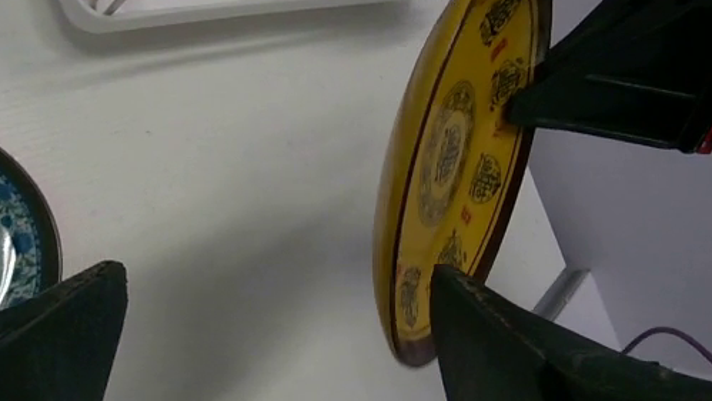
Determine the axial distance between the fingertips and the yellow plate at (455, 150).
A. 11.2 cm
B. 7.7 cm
B
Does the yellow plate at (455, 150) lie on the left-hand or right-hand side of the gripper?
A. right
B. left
A
